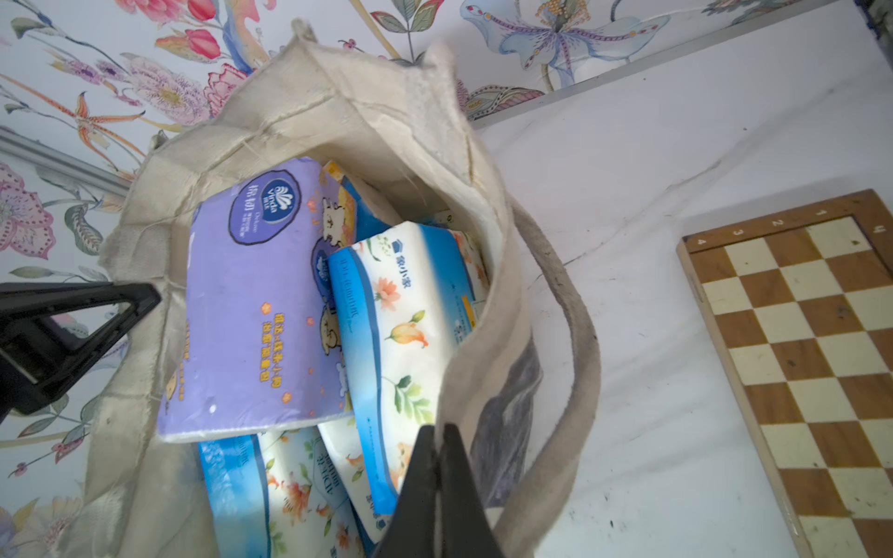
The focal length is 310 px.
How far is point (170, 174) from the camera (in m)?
0.212
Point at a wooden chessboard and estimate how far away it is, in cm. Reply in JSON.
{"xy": [789, 274], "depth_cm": 24.5}
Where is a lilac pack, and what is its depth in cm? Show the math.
Position in the image: (258, 376)
Opposite edges: (252, 432), (263, 172)
Size in pixels = √((263 − 252)² + (432 − 172)²) = 260 px
Actual size ≈ 13.1 cm
Distance = focal length × actual size ÷ size in pixels = 310 × 13.1 ÷ 260 = 15.6 cm
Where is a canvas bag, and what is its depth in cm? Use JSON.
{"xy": [330, 103], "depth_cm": 18.2}
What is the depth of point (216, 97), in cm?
48.9
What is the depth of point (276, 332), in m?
0.158
